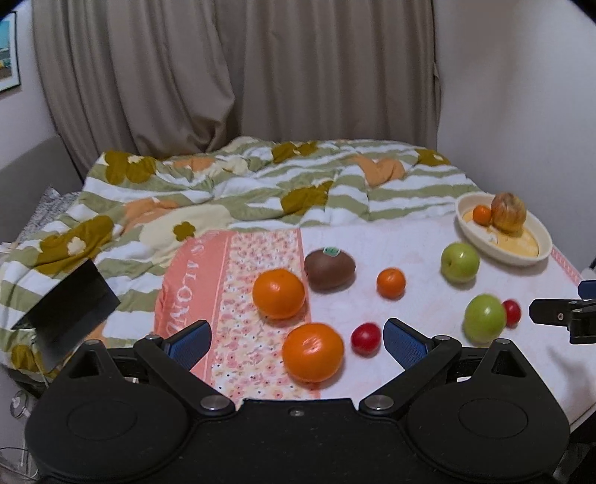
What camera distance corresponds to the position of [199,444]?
0.152 ft

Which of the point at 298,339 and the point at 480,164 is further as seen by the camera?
the point at 480,164

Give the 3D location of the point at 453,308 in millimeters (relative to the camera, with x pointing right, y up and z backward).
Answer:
(191, -60, -300)

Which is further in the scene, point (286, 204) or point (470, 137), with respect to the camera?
point (470, 137)

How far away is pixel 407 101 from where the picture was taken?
130.3cm

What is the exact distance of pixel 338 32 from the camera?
1.03m

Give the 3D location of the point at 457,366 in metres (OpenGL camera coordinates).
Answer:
(0.060, -0.040, -0.087)

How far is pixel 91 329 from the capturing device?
1.768ft

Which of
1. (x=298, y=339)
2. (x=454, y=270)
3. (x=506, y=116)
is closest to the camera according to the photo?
(x=298, y=339)

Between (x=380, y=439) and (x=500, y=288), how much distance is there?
1.231 feet

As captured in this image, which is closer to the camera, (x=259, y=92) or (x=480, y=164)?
(x=480, y=164)

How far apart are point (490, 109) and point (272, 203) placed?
3.305ft

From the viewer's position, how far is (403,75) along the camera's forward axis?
1195 mm

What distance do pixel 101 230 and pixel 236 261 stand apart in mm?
707

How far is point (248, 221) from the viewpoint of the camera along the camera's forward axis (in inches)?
31.43

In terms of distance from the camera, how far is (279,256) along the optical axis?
0.39 m

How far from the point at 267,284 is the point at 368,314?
12.0 cm

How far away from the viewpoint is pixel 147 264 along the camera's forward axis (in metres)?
0.69

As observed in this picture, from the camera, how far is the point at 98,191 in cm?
87.3

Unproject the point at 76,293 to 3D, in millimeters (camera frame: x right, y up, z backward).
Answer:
(-619, -96, -595)

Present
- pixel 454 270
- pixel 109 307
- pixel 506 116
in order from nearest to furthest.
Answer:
pixel 454 270
pixel 109 307
pixel 506 116

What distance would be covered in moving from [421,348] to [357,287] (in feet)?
0.78

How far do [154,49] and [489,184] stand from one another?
166.7 cm
